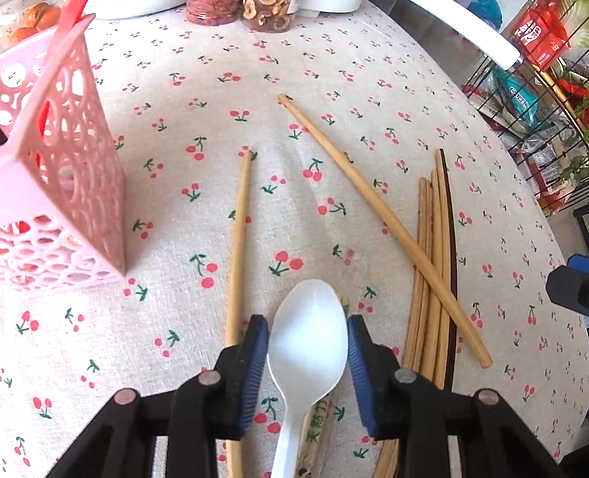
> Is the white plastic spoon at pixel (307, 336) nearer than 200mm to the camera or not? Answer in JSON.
{"result": true}
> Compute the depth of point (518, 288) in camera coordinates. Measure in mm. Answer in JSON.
{"result_mm": 182}
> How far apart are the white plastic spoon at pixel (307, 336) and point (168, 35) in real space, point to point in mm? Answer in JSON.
{"result_mm": 284}
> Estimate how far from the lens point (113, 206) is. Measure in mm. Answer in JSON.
{"result_mm": 118}
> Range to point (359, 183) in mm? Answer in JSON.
{"result_mm": 172}
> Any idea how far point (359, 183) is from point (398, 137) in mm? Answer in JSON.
{"result_mm": 79}
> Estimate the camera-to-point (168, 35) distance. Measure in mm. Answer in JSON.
{"result_mm": 202}
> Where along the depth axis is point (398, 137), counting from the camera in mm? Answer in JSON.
{"result_mm": 214}
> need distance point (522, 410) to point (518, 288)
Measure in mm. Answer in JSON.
{"result_mm": 103}
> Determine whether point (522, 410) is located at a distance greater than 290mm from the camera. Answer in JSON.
{"result": false}
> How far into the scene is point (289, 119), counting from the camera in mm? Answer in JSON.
{"result_mm": 190}
